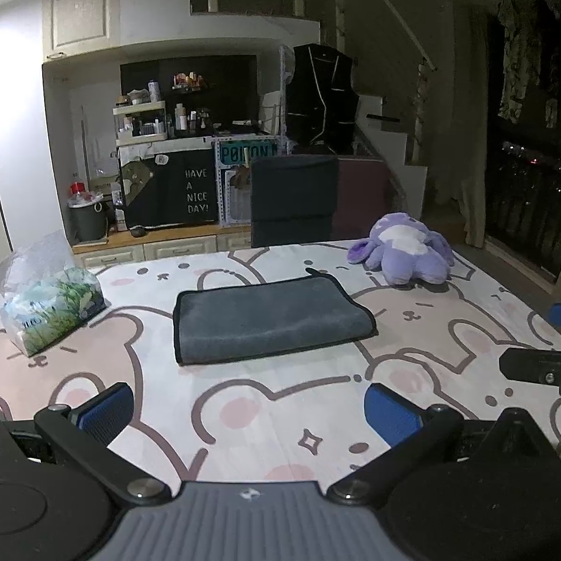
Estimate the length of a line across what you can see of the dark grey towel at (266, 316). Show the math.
Real size ≈ 30.4 cm
Edges: (173, 333), (355, 301)
Apparent size = √((355 − 173)² + (333 − 301)²) = 185 px
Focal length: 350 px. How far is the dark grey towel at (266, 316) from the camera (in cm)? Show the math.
Distance = focal length × real size / apparent size = 350 × 30.4 / 185 = 57.5 cm
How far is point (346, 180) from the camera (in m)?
1.970
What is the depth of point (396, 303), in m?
0.600
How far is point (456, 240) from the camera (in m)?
2.698
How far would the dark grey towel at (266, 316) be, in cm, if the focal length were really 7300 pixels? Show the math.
Distance = focal length × real size / apparent size = 7300 × 30.4 / 185 = 1199.6 cm
